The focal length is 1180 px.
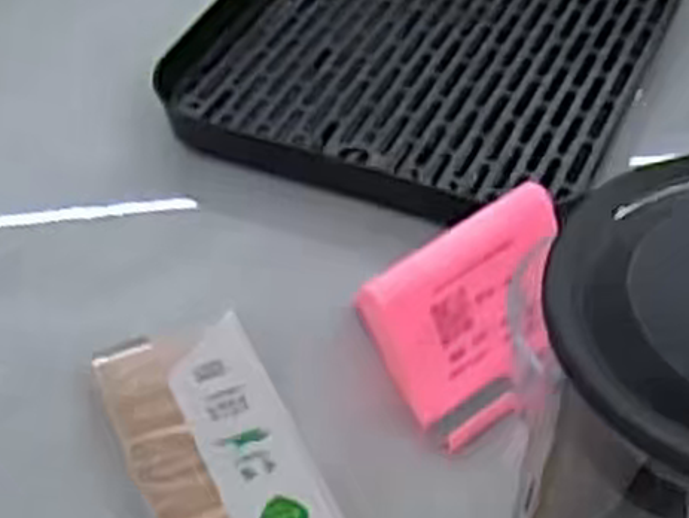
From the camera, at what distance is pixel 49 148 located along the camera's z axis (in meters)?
0.617

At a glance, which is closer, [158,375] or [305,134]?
[158,375]

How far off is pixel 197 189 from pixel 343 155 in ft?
0.248

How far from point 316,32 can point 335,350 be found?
23.5 cm

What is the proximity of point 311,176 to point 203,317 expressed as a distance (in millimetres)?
111

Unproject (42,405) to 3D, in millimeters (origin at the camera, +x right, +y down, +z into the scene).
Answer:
(-127, 62, 506)

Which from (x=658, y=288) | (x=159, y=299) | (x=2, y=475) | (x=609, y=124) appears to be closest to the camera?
(x=658, y=288)

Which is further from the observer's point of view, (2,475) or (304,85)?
(304,85)

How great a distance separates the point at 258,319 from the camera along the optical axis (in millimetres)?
523

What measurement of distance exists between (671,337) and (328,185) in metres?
0.398

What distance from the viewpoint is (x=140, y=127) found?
0.629 m

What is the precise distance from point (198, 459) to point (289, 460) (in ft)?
0.119

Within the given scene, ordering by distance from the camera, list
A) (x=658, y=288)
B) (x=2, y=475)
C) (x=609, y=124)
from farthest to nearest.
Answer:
(x=609, y=124) > (x=2, y=475) > (x=658, y=288)

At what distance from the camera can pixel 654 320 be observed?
209mm

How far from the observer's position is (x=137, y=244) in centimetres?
56.3

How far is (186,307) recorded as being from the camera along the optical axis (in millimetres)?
533

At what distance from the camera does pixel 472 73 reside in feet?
2.125

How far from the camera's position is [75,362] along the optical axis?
0.518 meters

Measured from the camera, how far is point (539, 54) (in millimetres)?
660

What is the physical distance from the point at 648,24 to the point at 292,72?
20.5 centimetres

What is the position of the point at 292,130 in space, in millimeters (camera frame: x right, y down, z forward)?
(-27, -67, 621)

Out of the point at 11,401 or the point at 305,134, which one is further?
the point at 305,134

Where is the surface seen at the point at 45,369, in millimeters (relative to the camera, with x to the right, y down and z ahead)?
(-129, 48, 518)
